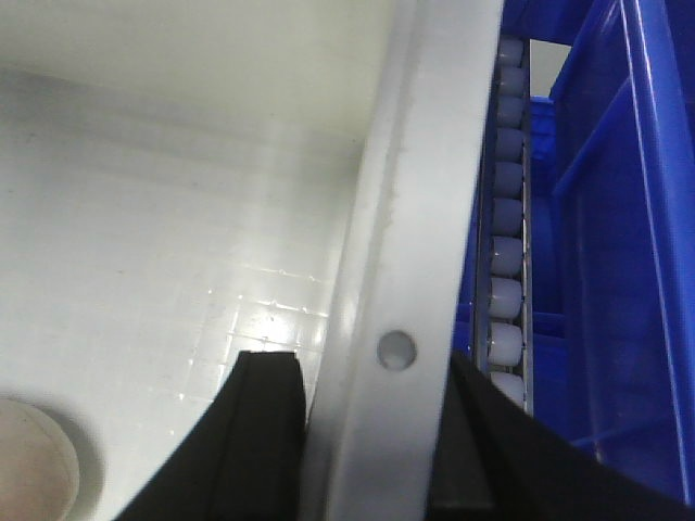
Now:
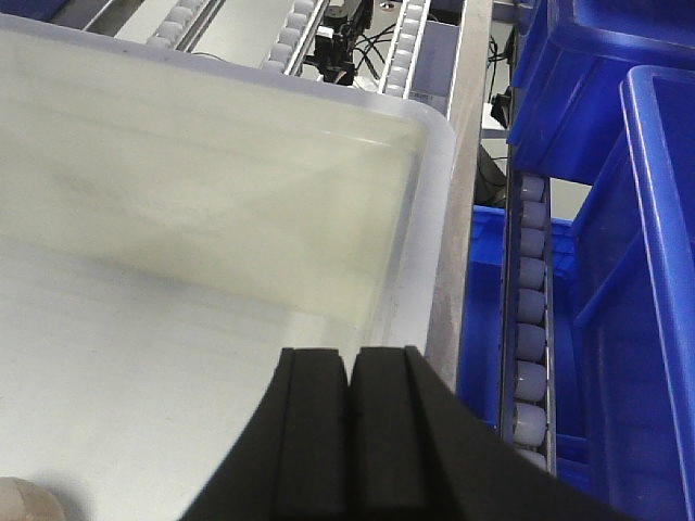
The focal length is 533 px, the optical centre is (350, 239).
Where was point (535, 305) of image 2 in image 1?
[513, 178]
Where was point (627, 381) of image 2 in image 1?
[606, 246]
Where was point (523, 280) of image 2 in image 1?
[500, 152]
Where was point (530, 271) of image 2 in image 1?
[507, 142]
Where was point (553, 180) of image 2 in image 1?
[533, 43]
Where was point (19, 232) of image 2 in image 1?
out of view
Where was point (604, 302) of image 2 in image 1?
[584, 167]
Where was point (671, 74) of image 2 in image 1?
out of view
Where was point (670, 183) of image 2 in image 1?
[662, 21]
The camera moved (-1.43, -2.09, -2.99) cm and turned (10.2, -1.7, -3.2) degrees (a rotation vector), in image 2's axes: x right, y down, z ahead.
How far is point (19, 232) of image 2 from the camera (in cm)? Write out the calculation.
In image 1: out of view, so can't triangulate
Depth by eye ≈ 42.8 cm
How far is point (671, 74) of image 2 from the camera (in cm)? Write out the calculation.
In image 1: out of view, so can't triangulate
Depth by eye ≈ 40.3 cm
